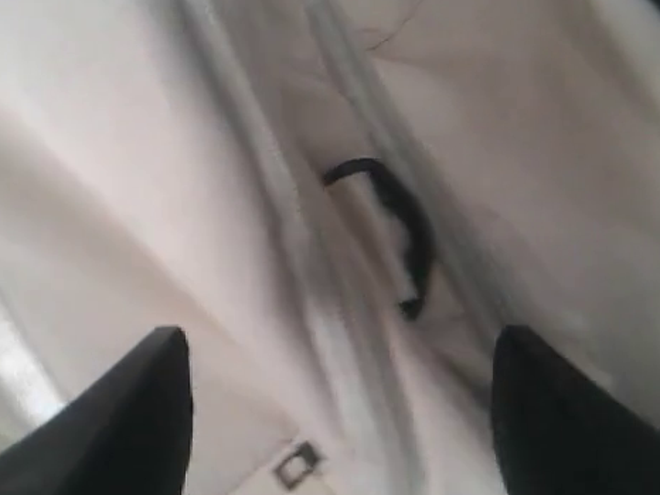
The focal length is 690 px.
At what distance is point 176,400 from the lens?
11.0 cm

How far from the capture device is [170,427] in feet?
0.353

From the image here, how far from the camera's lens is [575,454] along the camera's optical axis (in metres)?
0.086

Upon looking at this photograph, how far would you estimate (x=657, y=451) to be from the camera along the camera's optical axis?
82 mm

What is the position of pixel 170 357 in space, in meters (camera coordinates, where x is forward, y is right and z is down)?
(0.106, -0.024, 0.016)

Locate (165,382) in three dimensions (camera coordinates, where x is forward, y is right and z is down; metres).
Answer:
(0.103, -0.024, 0.019)

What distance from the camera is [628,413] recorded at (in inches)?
3.47

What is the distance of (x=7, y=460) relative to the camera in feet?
0.255

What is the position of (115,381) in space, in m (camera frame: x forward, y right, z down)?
(0.098, -0.029, 0.018)

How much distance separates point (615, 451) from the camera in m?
0.081

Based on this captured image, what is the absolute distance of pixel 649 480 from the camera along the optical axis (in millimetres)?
75

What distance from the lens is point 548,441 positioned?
0.313ft
